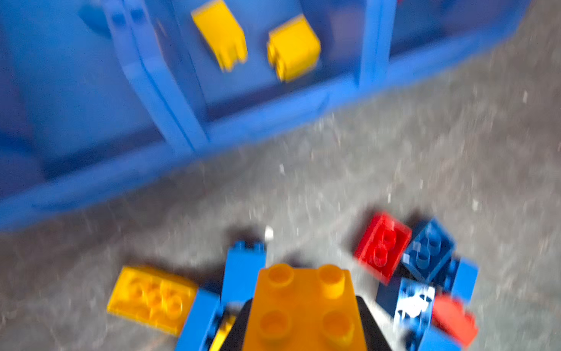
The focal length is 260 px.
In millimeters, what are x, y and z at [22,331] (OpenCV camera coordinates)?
(-213, 120, 239)

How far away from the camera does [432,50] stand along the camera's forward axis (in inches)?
8.46

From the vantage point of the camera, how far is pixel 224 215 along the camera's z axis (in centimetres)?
25.1

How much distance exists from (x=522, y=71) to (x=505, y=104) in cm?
4.7

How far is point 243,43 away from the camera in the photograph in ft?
0.793

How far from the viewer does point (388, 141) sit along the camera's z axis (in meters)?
0.263

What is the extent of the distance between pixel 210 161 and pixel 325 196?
0.117 m

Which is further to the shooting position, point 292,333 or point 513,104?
point 513,104

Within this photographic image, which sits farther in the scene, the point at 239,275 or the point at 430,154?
the point at 430,154

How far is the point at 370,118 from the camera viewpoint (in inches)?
10.45

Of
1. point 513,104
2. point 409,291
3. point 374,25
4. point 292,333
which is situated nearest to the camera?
point 292,333

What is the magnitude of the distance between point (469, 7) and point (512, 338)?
31.5 cm

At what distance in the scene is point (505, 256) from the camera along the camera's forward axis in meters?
0.252

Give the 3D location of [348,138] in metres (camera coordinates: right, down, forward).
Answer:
(0.072, -0.037, 0.263)

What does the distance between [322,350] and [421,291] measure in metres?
0.185

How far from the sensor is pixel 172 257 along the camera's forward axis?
9.73 inches

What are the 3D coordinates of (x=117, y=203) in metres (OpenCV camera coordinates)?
(-0.147, 0.023, 0.251)

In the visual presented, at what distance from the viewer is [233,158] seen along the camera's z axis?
0.257 meters

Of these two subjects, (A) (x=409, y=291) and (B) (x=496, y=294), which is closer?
(A) (x=409, y=291)

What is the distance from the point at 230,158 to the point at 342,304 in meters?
0.198

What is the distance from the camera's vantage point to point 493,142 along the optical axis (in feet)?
0.871

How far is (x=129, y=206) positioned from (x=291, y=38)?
0.208 meters

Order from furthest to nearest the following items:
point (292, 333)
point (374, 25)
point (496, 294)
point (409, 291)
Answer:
point (496, 294)
point (409, 291)
point (374, 25)
point (292, 333)
